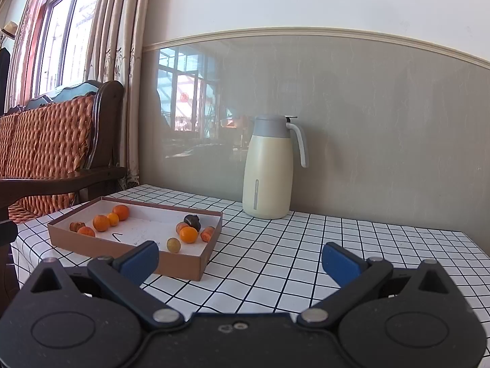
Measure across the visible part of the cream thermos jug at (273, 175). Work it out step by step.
Physical span ≈ 27.3 cm
Endpoints: (265, 218), (286, 117)
Span in the image = sqrt((286 - 265)^2 + (218 - 117)^2) = 103 px
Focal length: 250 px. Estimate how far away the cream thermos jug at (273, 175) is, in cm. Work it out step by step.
Distance = focal length * physical span / span in the image = 250 * 27.3 / 103 = 66.3 cm
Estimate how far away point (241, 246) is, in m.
0.516
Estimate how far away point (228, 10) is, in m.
0.757
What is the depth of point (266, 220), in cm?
67.0
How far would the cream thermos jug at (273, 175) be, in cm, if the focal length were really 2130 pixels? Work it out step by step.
Distance = focal length * physical span / span in the image = 2130 * 27.3 / 103 = 564.6 cm
